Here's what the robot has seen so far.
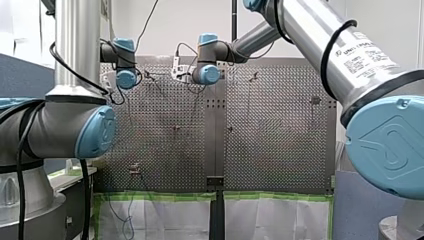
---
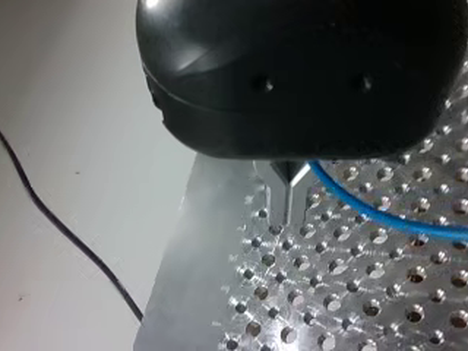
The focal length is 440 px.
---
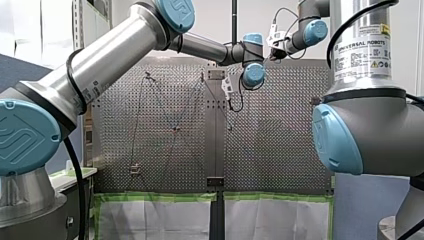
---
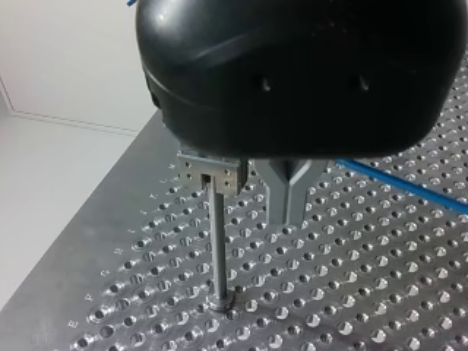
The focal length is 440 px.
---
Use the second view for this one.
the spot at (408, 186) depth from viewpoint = 9.7in
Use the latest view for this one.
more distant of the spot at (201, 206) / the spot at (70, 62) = the spot at (70, 62)
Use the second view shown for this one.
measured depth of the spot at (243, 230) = 10.7in
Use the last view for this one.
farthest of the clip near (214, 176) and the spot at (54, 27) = the spot at (54, 27)
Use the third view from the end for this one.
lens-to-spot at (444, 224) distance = 9.0in
